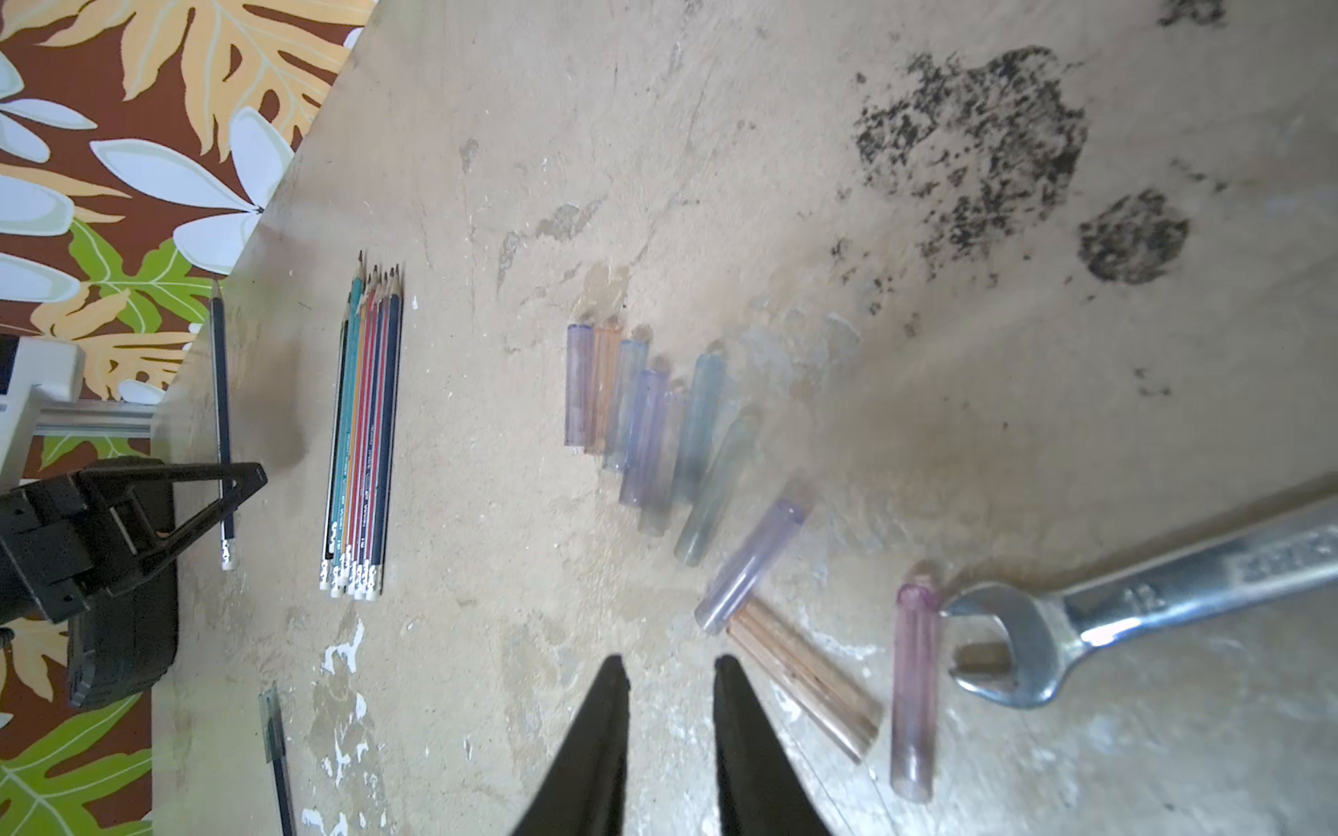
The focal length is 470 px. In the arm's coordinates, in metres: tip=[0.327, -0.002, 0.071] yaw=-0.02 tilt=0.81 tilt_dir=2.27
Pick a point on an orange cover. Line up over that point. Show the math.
Orange cover: pixel (803, 677)
Going straight down, the gripper lands at: (781, 612)
Error right in the image ≈ 0.005 m
Error up in the image ≈ -0.017 m
Image right, in the arm's axes = (cos(yaw), sin(yaw)) = (cos(-0.02), sin(-0.02)) = (1.000, -0.020)
Image up, in the arm's axes = (-sin(yaw), cos(yaw)) = (0.020, 1.000)
Move = error right × image right + error up × image up = 0.005 × (1.000, -0.020) + (-0.017) × (0.020, 1.000) = (0.005, -0.017) m
Target = tip + move = (0.327, -0.002) + (0.005, -0.017) = (0.332, -0.019) m
Distance to move = √(0.005² + (-0.017)²) = 0.018 m
Lined up already (within 0.02 m)? 0.018 < 0.02, so yes
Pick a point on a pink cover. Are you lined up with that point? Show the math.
Pink cover: pixel (914, 688)
Going straight down, the gripper lands at: (781, 612)
Error right in the image ≈ 0.035 m
Error up in the image ≈ -0.012 m
Image right, in the arm's axes = (cos(yaw), sin(yaw)) = (cos(-0.02), sin(-0.02)) = (1.000, -0.020)
Image up, in the arm's axes = (-sin(yaw), cos(yaw)) = (0.020, 1.000)
Move = error right × image right + error up × image up = 0.035 × (1.000, -0.020) + (-0.012) × (0.020, 1.000) = (0.035, -0.013) m
Target = tip + move = (0.327, -0.002) + (0.035, -0.013) = (0.362, -0.015) m
Distance to move = √(0.035² + (-0.013)²) = 0.037 m
Lined up (within 0.02 m)? 0.037 ≥ 0.02, so no
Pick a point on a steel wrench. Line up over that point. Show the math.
Steel wrench: pixel (1122, 623)
Going straight down, the gripper lands at: (781, 612)
Error right in the image ≈ 0.077 m
Error up in the image ≈ 0.011 m (as if seen from straight overhead; perspective puts the point's pixel below the landing spot)
Image right, in the arm's axes = (cos(yaw), sin(yaw)) = (cos(-0.02), sin(-0.02)) = (1.000, -0.020)
Image up, in the arm's axes = (-sin(yaw), cos(yaw)) = (0.020, 1.000)
Move = error right × image right + error up × image up = 0.077 × (1.000, -0.020) + 0.011 × (0.020, 1.000) = (0.077, 0.009) m
Target = tip + move = (0.327, -0.002) + (0.077, 0.009) = (0.404, 0.007) m
Distance to move = √(0.077² + 0.009²) = 0.078 m
Lined up already (within 0.02 m)? 0.078 ≥ 0.02, so no
